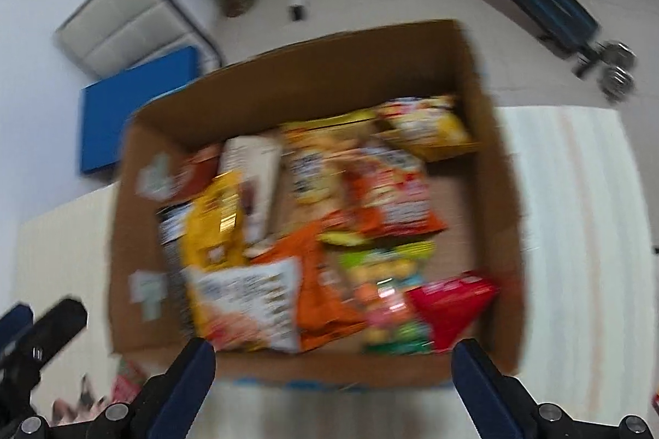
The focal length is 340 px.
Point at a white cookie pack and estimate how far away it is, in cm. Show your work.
Location: (247, 306)
Edges: (241, 266), (249, 344)
Size in the image = sqrt((249 - 241)^2 + (344 - 266)^2) = 78 px
True size ≈ 6.1 cm
Distance = focal length * true size / size in the image = 340 * 6.1 / 78 = 26.6 cm
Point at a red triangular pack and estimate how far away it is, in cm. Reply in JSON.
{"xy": [449, 311], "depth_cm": 22.7}
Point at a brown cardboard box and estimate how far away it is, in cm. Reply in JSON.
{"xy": [499, 184], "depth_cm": 19.7}
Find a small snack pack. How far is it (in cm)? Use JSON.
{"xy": [127, 379], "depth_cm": 34.2}
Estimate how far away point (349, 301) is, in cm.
25.4
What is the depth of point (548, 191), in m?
0.247
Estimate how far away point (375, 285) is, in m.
0.252
